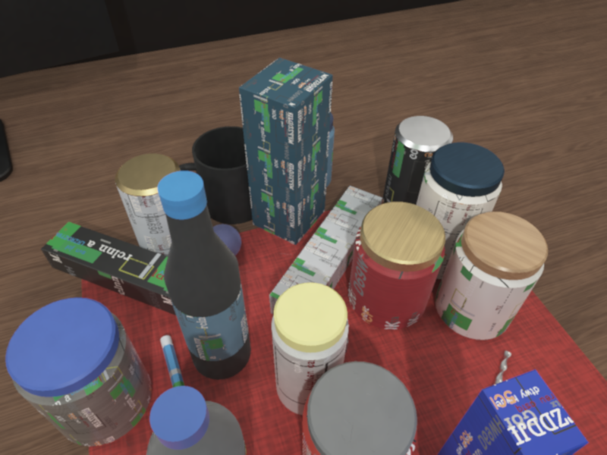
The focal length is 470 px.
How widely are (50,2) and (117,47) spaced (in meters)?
0.100

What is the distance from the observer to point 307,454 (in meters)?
0.350

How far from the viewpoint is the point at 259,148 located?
50.1cm

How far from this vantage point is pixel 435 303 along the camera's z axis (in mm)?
517

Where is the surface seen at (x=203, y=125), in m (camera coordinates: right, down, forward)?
(-0.160, -0.163, 0.753)

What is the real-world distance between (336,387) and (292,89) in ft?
0.906

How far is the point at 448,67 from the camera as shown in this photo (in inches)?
34.77

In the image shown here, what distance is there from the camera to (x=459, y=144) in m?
0.483

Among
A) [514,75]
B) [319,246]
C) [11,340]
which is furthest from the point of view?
[514,75]

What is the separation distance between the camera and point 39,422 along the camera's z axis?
43.6 cm

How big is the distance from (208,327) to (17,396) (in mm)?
220

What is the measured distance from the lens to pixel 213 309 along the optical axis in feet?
1.226

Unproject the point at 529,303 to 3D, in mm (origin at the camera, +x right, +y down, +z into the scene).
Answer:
(253, 85, 527)

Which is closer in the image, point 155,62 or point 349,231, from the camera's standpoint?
point 349,231

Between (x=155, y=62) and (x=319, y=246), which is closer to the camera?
(x=319, y=246)

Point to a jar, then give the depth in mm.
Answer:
(80, 371), 345 mm

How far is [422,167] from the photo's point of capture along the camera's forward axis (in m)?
0.539

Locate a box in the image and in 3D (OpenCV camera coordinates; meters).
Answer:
(329, 245), at (0.030, 0.020, 0.534)

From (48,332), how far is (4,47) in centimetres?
45.5
